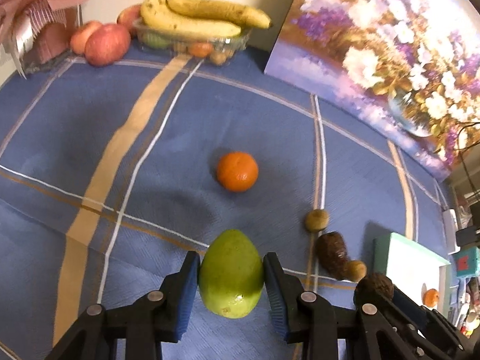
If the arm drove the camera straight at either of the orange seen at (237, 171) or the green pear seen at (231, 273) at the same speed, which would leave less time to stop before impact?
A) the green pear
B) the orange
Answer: A)
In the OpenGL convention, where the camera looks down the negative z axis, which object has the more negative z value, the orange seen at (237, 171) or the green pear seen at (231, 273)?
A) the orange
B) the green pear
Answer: A)
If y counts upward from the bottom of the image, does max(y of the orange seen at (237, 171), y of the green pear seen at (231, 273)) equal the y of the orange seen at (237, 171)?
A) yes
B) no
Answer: A)
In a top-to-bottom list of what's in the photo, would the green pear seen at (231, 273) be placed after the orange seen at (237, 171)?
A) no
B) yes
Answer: B)
